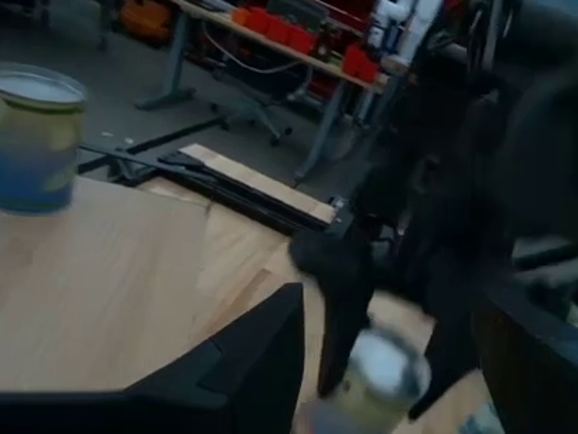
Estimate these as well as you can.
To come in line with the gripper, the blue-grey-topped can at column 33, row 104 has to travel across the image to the right.
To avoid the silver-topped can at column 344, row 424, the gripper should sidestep right.
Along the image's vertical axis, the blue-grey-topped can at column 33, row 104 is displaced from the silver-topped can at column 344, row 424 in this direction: up.
